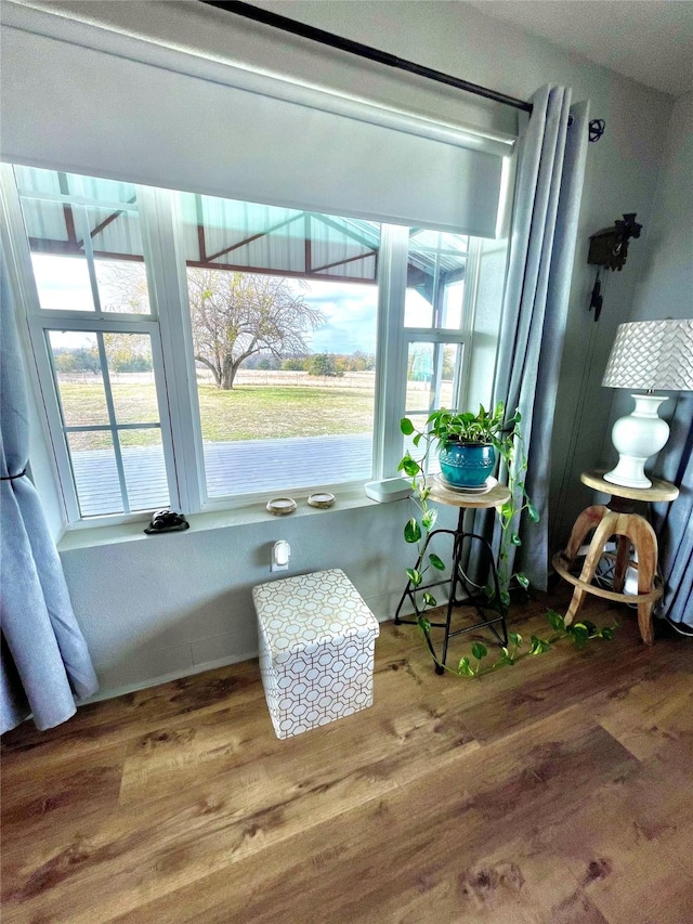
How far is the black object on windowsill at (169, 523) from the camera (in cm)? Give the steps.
Edges: (144, 529), (189, 524)
Actual size ≈ 16.6 cm
Apparent size = √((189 − 144)² + (529 − 524)²) = 45 px
Focal length ≈ 360 px
Distance = focal length × actual size ÷ apparent size = 360 × 16.6 ÷ 45 = 132.8 cm
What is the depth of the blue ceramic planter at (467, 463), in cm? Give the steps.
Edges: (438, 463), (495, 463)
Actual size ≈ 21.1 cm
Apparent size = 495 − 438 = 57 px
Distance = focal length × actual size ÷ apparent size = 360 × 21.1 ÷ 57 = 133.3 cm
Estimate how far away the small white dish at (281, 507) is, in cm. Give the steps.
Edges: (265, 506), (297, 506)
Actual size ≈ 12.7 cm
Apparent size = 297 − 265 = 32 px
Distance = focal length × actual size ÷ apparent size = 360 × 12.7 ÷ 32 = 142.9 cm
